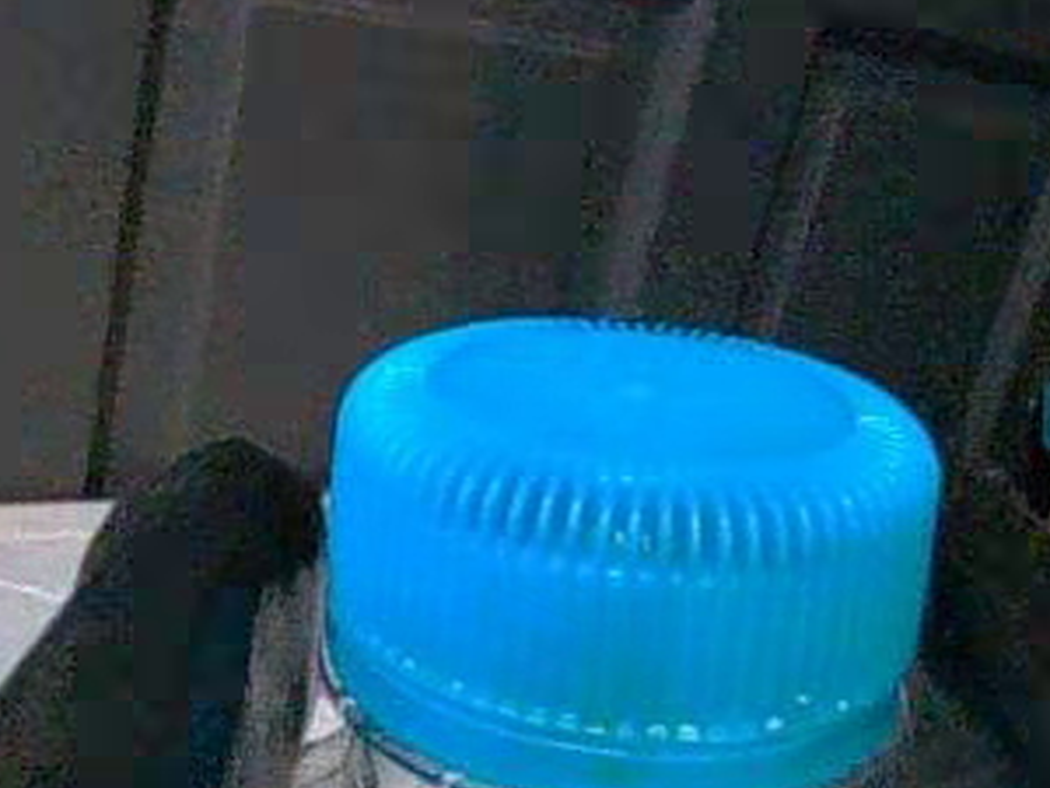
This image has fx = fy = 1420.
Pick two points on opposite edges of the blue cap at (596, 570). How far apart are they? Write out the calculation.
Actual span ~ 3.0 cm
Endpoints: (331, 539), (921, 610)
Span in pixels = sqrt((921 - 331)**2 + (610 - 539)**2) = 594 px
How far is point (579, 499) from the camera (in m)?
0.065
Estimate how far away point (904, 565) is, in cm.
6.9
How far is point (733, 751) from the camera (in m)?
0.066
